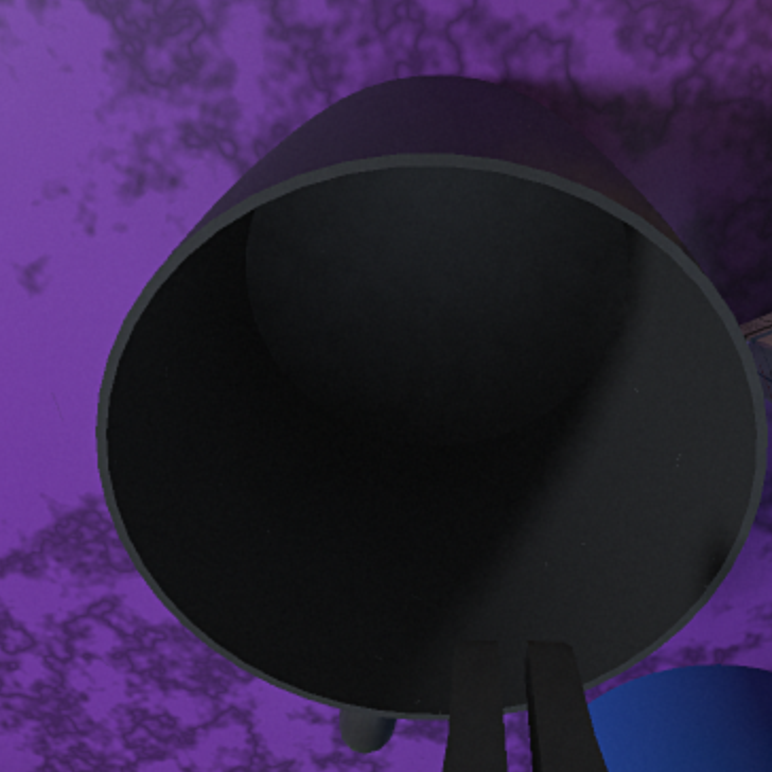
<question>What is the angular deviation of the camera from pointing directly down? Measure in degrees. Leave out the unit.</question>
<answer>28</answer>
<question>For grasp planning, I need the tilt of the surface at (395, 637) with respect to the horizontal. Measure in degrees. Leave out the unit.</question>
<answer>88</answer>
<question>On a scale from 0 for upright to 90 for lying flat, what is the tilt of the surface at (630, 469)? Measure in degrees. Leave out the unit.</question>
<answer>4</answer>
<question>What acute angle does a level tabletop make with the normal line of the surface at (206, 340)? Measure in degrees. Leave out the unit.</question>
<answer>4</answer>
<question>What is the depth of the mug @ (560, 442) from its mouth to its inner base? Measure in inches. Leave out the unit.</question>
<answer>2.9</answer>
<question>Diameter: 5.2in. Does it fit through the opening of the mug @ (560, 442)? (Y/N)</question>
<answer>N</answer>
